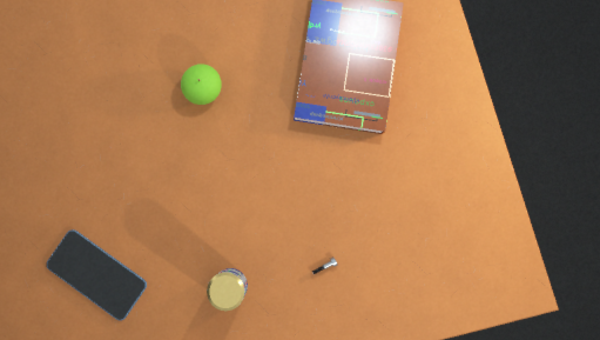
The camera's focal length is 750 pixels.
(1) Straight-line distance, the phone at (96, 274) to the point at (338, 52) in millimeters? Tell me briefly.
Solution: Best guess: 520 millimetres.
(2) Along the viewing direction, how far away is the point at (303, 87) in millimeters? Tell me briefly.
Solution: About 1181 millimetres from the camera.
(3) What's the camera's distance to the point at (319, 66) in millimeters? Tell me briefly.
Solution: Its depth is about 1185 millimetres.
(4) Can you measure the book at (349, 61) to the can at (227, 290) in millimeters? Tell me briefly.
Solution: ~405 millimetres
(5) distance from camera to the phone at (96, 274) in millimeters? Tell me briefly.
Solution: The phone at (96, 274) sits about 1171 millimetres away.
(6) Depth estimate for the can at (227, 290), please. Measure in millimeters. Tell me briefly.
Solution: About 1052 millimetres.
